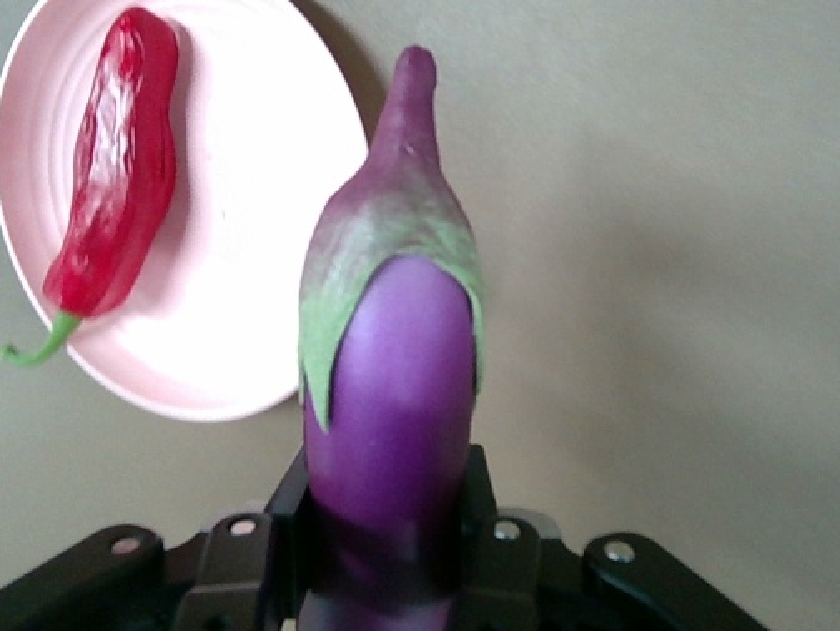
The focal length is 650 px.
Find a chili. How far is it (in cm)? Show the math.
Position in the image: (112, 167)
Endpoints: (89, 318), (159, 17)
Apparent size = sqrt((159 - 89)**2 + (318 - 17)**2) = 309 px
Physical size ~ 13.5 cm
Distance from the camera = focal length * physical size / apparent size = 650 * 13.5 / 309 = 28.4 cm
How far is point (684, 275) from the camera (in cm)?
22.8
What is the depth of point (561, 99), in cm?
23.2
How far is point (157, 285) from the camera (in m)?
0.303
